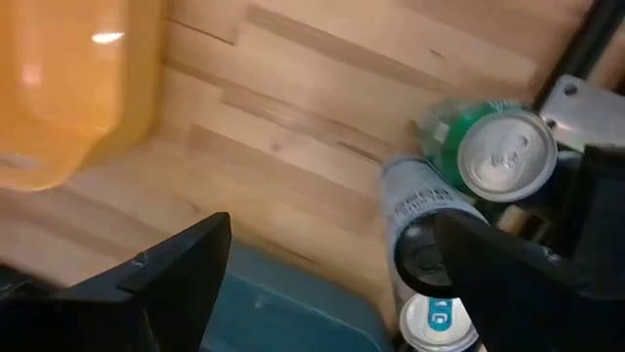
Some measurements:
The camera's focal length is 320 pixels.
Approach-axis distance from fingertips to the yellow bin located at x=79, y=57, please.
Only counting the approach direction, the yellow bin located at x=79, y=57 is forward of the fingertip plane by 0.252 m.

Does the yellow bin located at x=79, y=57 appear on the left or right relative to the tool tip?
The lateral correction needed for the yellow bin located at x=79, y=57 is to the left.

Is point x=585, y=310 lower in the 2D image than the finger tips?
Yes.

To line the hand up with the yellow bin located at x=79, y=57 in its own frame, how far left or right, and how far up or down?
The alignment correction needed for the yellow bin located at x=79, y=57 in the tool frame is 0.251 m left and 0.055 m up.

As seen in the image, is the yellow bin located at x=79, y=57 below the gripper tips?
No.

